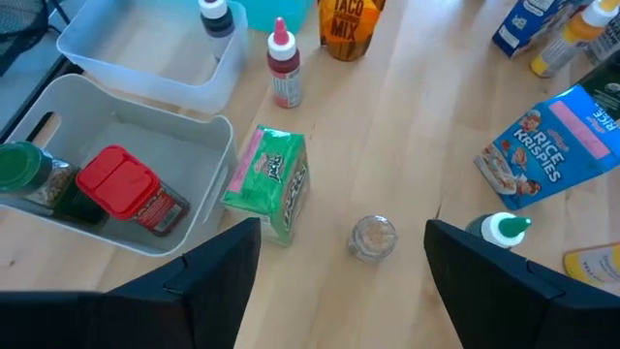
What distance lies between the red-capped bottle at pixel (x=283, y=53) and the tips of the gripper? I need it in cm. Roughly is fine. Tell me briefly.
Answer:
25cm in a straight line.
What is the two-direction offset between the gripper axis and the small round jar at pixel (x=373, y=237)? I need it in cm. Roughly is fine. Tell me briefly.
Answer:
It's 4cm right and 9cm down.
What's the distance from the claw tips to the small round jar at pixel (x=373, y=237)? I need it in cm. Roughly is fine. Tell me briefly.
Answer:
18cm from the fingertips.
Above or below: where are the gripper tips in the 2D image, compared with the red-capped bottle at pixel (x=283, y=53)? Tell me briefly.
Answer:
In the 2D image, the gripper tips are below the red-capped bottle at pixel (x=283, y=53).
